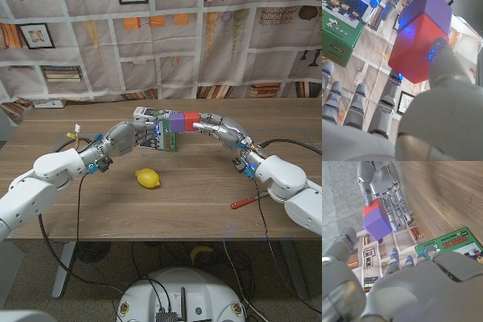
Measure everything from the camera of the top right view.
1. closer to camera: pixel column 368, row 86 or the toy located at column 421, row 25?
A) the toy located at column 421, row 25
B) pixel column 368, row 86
A)
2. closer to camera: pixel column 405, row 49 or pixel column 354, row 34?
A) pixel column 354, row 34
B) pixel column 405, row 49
B)
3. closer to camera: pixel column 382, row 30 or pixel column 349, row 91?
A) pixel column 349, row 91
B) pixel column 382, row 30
A)
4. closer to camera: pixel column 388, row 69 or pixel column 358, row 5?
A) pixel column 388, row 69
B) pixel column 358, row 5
B)
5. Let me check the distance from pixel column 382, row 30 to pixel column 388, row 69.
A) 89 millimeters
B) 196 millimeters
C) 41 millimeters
B)
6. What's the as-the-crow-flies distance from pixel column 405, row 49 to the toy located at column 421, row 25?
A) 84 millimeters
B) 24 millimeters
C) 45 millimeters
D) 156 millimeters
B)
